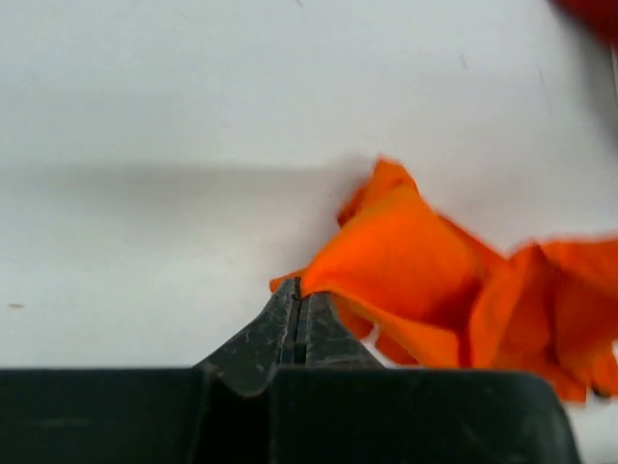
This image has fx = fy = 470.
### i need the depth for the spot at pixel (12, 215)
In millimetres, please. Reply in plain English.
The z-distance from the camera to the spot at pixel (12, 215) is 422 mm.

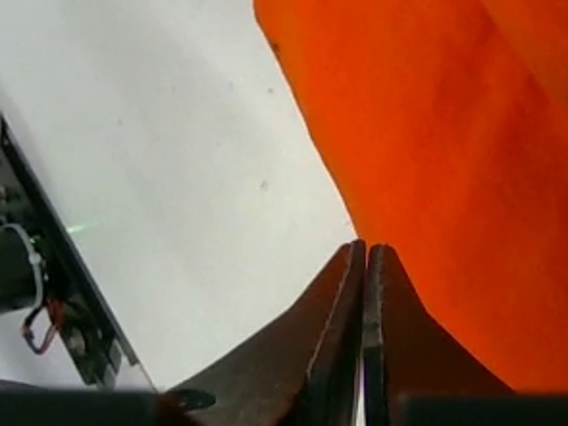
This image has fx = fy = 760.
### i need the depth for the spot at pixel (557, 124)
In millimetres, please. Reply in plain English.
The z-distance from the camera to the spot at pixel (557, 124) is 190 mm.

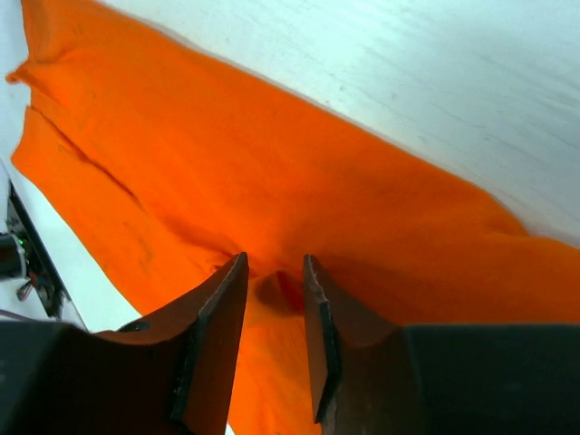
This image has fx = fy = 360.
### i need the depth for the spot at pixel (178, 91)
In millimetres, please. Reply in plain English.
The z-distance from the camera to the spot at pixel (178, 91) is 226 mm.

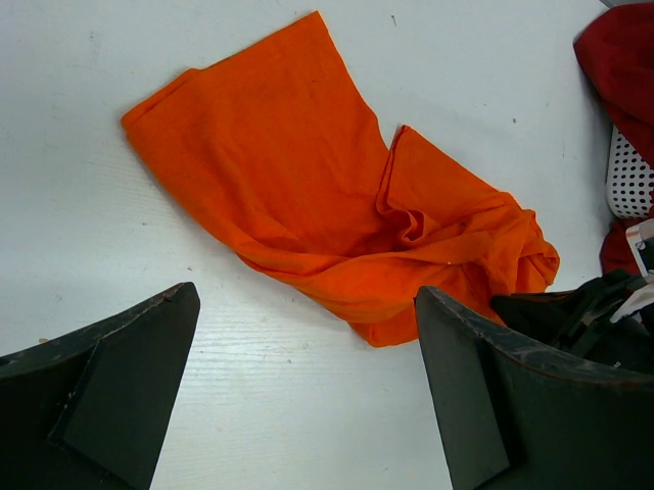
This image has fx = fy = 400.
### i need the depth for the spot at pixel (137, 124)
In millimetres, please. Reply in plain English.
The z-distance from the camera to the spot at pixel (137, 124) is 284 mm.

